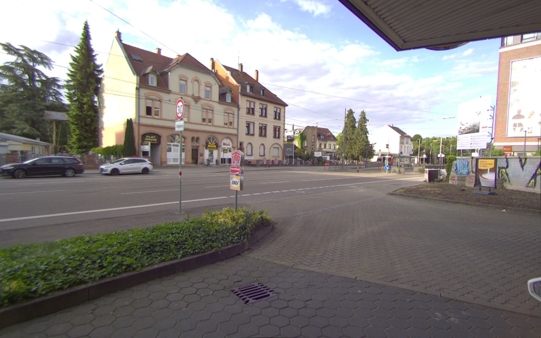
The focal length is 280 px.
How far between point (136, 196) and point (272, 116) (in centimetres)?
4198

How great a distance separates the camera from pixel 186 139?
124ft

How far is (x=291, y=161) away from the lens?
5210cm

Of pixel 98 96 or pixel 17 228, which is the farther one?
pixel 98 96

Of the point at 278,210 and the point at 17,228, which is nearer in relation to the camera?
the point at 17,228

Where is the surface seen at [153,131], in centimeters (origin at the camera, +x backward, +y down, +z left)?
(-3449, -474, 1481)

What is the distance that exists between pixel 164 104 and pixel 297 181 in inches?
937

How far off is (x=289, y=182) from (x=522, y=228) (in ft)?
43.7

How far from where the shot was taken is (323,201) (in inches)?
449

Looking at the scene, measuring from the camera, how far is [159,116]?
114 ft

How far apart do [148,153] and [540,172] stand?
3781 cm

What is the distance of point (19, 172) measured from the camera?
1913 cm

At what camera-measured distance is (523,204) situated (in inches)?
345

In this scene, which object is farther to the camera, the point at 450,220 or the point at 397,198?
the point at 397,198

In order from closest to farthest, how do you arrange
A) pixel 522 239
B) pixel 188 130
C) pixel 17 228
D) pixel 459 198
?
pixel 522 239
pixel 17 228
pixel 459 198
pixel 188 130

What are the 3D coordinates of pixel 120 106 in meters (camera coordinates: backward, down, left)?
(-34.80, -7.79, 19.12)

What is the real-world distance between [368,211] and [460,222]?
2508mm

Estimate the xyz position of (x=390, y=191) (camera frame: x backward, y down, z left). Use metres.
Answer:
(-14.09, 0.98, -5.96)

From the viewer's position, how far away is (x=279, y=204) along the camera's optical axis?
10.3 metres

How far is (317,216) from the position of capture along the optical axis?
835cm

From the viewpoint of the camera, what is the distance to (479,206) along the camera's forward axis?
9300mm

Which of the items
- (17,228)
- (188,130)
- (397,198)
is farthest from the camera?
(188,130)

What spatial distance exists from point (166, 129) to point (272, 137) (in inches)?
1706
